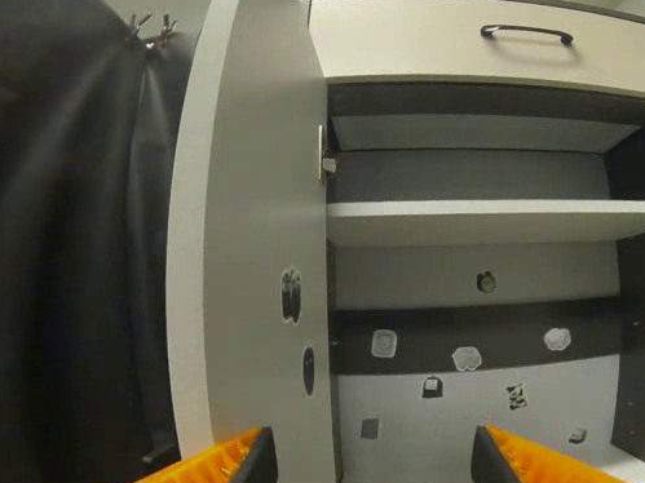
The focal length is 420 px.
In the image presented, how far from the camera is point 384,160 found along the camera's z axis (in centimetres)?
69.8

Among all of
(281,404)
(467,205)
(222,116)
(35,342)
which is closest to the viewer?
(222,116)

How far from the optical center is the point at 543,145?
62.6 cm

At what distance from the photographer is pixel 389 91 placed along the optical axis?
1.524 feet

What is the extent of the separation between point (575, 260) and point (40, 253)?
35.39 inches

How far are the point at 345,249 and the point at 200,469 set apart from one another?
0.577m

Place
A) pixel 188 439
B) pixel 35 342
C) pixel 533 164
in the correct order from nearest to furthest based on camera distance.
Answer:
pixel 188 439
pixel 35 342
pixel 533 164

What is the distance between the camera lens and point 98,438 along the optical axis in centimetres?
57.9

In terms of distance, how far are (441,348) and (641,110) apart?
52.0 cm

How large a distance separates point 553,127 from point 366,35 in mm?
325

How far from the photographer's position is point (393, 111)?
1.731 ft

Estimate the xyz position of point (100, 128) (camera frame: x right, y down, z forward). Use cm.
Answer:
(-46.7, -26.4, 74.2)

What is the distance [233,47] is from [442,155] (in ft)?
1.920

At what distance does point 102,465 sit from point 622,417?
932 millimetres

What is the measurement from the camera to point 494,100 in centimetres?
46.3

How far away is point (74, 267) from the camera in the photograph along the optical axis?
0.637 m

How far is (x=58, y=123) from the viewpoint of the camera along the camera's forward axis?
0.617 metres

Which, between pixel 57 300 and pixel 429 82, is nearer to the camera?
pixel 429 82

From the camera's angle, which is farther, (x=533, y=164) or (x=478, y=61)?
(x=533, y=164)

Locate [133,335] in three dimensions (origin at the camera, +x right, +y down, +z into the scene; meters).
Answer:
(-0.381, 0.207, 0.747)

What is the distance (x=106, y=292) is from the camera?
27.75 inches

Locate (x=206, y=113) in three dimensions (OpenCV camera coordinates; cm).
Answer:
(-4.5, -5.4, 14.5)

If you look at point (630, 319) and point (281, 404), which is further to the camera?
point (630, 319)
